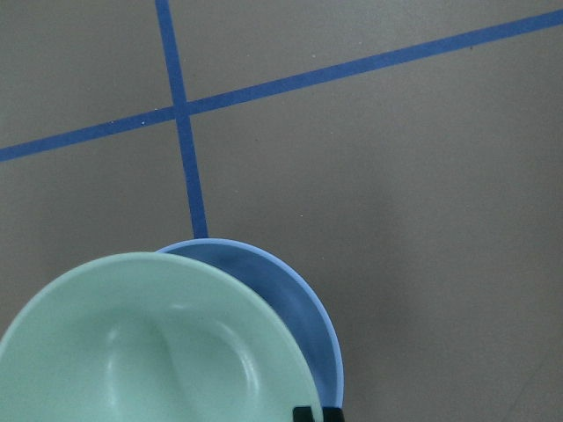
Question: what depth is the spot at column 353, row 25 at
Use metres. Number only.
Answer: 0.276

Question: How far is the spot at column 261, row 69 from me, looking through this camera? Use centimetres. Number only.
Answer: 28.1

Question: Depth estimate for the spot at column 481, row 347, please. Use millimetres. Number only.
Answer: 238

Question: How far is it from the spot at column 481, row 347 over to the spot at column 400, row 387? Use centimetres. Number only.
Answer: 5.3

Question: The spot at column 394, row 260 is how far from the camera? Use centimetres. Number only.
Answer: 25.2

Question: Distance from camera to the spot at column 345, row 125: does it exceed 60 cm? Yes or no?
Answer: no

